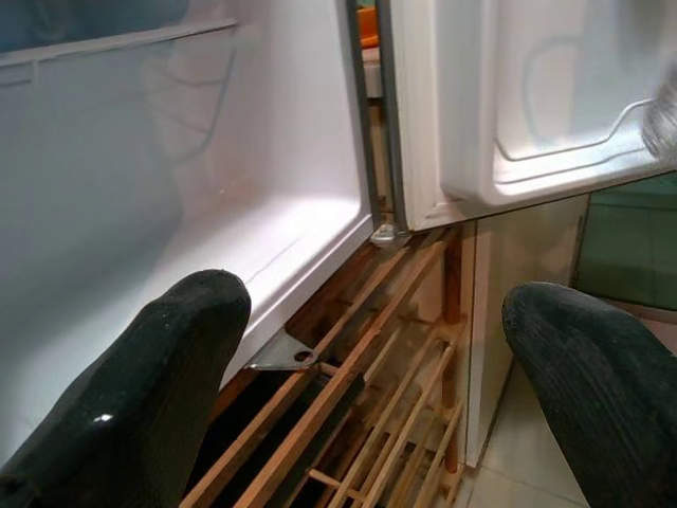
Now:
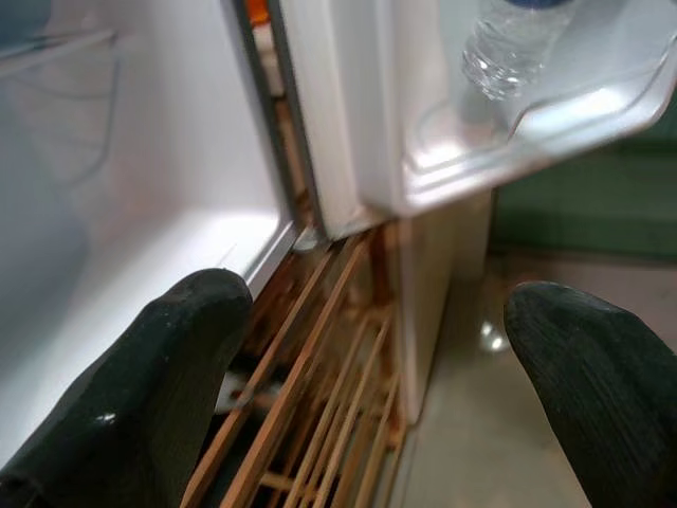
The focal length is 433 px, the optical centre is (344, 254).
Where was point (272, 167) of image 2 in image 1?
[360, 153]
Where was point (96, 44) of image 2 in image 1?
[219, 33]
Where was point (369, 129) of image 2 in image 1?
[463, 114]
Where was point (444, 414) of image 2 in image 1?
[506, 467]
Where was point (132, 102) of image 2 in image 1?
[241, 87]
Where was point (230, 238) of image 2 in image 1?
[311, 219]
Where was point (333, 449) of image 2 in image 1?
[386, 462]
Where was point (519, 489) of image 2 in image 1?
out of view
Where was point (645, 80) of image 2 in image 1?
out of view
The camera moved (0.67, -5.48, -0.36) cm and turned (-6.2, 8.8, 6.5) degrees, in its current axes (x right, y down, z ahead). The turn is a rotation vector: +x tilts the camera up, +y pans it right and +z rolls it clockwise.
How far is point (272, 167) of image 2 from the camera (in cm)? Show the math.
In image 1: (360, 153)
Lens distortion: small
With the camera's turn undone = (360, 153) rotated by (6.2, -8.8, -6.5) degrees = (278, 104)
Shift in y = 104 - 167 = -63 px
Pixels from centre = 104 - 254 = -150 px
Depth = (focal length × move down - pixels from centre × move ahead) / shift = (433 × (-5.48) - (-150) × (-0.36)) / (-63) = (-2372.84 - 54) / (-63) = -2426.84 / (-63) = 38.5 cm
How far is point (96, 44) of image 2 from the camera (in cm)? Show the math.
In image 1: (219, 33)
Lens distortion: small
With the camera's turn undone = (219, 33) rotated by (6.2, -8.8, -6.5) degrees = (101, -25)
Shift in y = -25 - 44 = -69 px
Pixels from centre = -25 - 254 = -279 px
Depth = (focal length × move down - pixels from centre × move ahead) / shift = (433 × (-5.48) - (-279) × (-0.36)) / (-69) = (-2372.84 - 100.44) / (-69) = -2473.28 / (-69) = 35.8 cm
